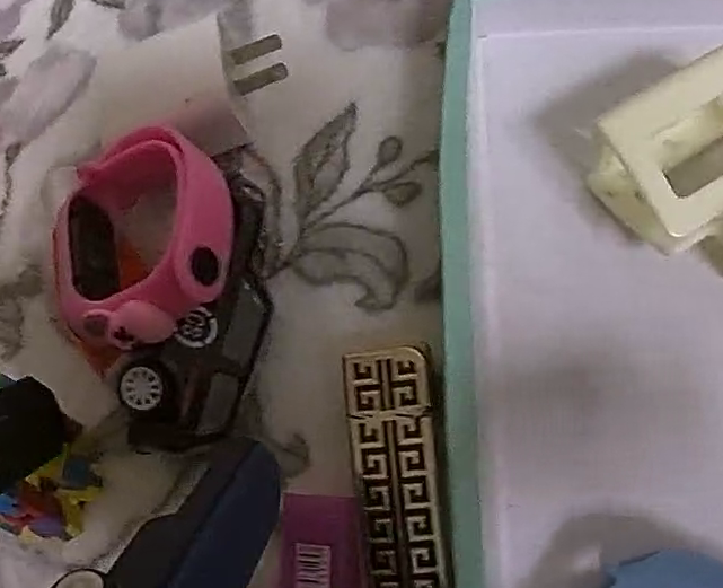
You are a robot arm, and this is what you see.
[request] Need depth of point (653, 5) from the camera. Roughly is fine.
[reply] approx. 175 millimetres
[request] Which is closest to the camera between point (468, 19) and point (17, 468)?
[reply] point (17, 468)
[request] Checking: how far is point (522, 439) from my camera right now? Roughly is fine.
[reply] approx. 157 millimetres
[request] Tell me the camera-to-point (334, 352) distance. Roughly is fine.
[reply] approx. 179 millimetres
